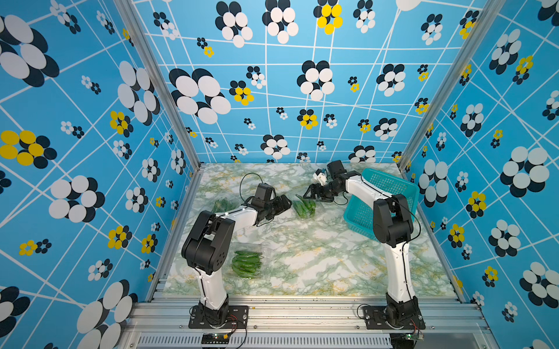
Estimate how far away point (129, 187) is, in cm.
75.0
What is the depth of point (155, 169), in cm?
89.9
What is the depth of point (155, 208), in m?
0.894
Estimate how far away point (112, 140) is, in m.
0.674
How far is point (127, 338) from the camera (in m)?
0.724
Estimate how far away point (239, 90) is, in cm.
93.4
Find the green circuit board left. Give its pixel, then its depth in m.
(206, 337), 0.732 m
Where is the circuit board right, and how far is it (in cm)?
(397, 340), 71.3 cm
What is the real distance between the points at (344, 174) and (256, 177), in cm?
53.0
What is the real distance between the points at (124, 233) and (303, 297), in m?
0.671
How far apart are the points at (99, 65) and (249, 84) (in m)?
0.502
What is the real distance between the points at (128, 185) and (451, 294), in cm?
124.0
